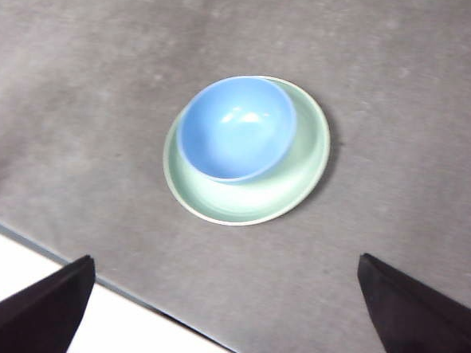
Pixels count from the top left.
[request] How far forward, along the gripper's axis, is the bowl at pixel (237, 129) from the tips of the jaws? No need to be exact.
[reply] 35 centimeters.
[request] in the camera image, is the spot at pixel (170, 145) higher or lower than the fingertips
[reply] Higher.
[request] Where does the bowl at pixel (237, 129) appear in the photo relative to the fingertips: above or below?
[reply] Above.
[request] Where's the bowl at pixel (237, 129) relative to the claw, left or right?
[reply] Right.
